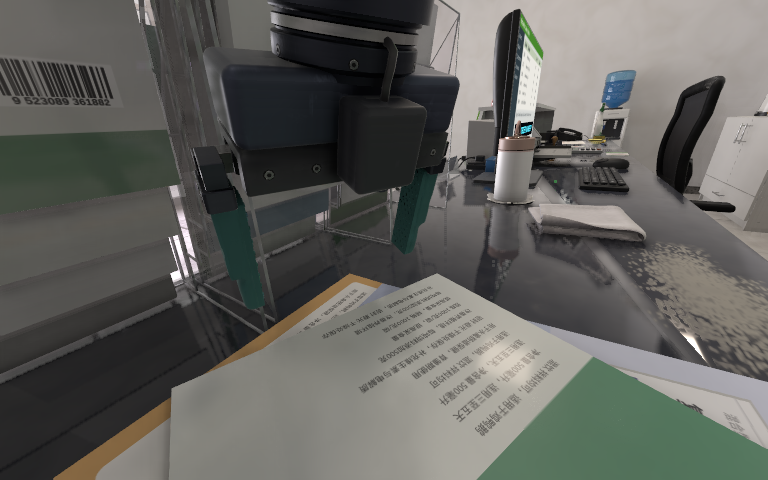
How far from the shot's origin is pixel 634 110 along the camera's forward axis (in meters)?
3.369

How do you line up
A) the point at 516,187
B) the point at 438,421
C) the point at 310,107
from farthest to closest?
the point at 516,187
the point at 438,421
the point at 310,107

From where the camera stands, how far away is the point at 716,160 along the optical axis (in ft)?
9.407

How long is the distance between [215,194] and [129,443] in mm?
133

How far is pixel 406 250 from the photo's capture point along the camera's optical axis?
9.04 inches

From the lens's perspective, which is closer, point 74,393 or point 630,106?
point 74,393

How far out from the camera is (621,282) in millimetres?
343

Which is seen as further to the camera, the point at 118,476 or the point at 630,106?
the point at 630,106

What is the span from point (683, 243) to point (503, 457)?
1.731 feet

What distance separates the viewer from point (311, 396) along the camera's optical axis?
0.151m

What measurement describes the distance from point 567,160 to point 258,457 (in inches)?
60.63

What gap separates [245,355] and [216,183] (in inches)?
4.93

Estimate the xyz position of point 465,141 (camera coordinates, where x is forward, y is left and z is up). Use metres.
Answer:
(4.532, -1.323, 1.599)

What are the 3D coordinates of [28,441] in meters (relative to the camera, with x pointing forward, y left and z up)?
(0.197, 0.251, -0.142)

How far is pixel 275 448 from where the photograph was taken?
12.7 centimetres

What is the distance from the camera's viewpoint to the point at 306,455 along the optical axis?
0.405ft

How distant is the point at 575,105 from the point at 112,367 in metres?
4.749

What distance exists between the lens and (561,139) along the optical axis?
2331 mm

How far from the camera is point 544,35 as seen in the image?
3569 mm

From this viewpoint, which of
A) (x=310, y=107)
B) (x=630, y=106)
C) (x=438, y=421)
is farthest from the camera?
(x=630, y=106)

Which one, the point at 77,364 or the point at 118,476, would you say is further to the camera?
the point at 77,364

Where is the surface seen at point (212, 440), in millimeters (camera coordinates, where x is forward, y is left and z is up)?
(132, 81, -95)

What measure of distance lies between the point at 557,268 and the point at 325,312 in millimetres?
325
